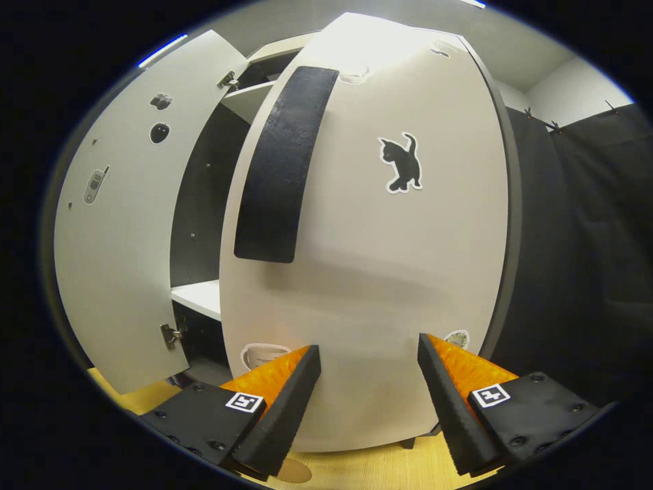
| the point at [449, 365] depth value | 8.8 cm. |
| range to the point at [370, 373] | 14.5 cm. |
| distance camera to the point at [232, 175] | 48.8 cm. |
| the point at [421, 141]/the point at [220, 237] farther from lens | The point at [220, 237]. |
| which nearer the point at [375, 254] vs the point at [198, 283] | The point at [375, 254]. |
